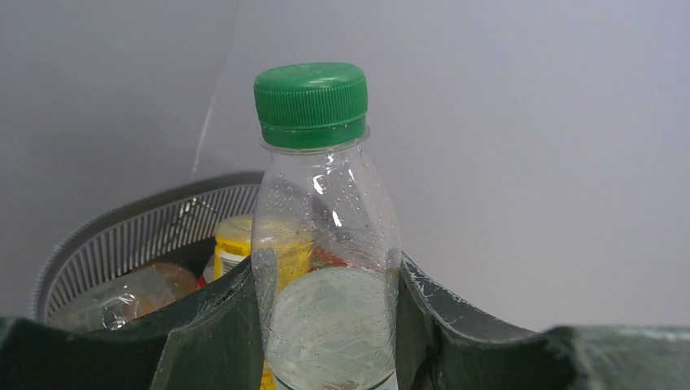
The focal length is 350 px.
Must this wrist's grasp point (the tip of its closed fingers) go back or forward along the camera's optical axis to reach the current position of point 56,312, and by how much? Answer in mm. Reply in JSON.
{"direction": "forward", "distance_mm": 75}

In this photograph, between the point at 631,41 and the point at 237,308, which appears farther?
the point at 631,41

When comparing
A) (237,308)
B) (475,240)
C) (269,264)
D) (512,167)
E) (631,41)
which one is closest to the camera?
(237,308)

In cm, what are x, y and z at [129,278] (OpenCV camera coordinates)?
(-16.0, 5.8, 25.3)

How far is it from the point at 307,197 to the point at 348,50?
316 millimetres

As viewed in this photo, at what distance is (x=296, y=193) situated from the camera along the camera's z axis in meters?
0.107

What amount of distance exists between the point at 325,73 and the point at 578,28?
32.3cm

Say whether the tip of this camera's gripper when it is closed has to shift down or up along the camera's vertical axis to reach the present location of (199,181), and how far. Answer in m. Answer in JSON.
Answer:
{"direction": "up", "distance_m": 0.039}

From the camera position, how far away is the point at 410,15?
34.0 centimetres

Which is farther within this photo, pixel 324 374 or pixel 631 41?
pixel 631 41

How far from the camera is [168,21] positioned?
346mm

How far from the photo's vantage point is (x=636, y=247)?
1.362 ft

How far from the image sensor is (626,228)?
40.5cm

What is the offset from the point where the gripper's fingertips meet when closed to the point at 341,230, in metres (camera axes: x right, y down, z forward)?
(0.005, -0.014, -0.040)

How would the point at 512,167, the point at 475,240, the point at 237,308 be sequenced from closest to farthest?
1. the point at 237,308
2. the point at 512,167
3. the point at 475,240

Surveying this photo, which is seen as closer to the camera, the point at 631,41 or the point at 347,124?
the point at 347,124

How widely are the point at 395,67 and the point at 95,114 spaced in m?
0.316

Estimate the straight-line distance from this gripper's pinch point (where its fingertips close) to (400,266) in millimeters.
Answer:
39

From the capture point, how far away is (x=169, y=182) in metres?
0.558

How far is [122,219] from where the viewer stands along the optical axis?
269 millimetres

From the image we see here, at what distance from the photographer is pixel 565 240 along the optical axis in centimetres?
43.7

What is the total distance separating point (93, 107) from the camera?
349 millimetres

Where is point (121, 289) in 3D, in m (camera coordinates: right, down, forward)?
(-0.156, 0.062, 0.237)

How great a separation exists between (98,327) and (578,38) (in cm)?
44.1

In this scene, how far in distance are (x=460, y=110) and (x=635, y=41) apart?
0.517ft

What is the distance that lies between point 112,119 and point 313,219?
37.7 cm

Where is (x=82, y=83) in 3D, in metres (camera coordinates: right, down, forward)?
(-0.249, -0.108, 0.323)
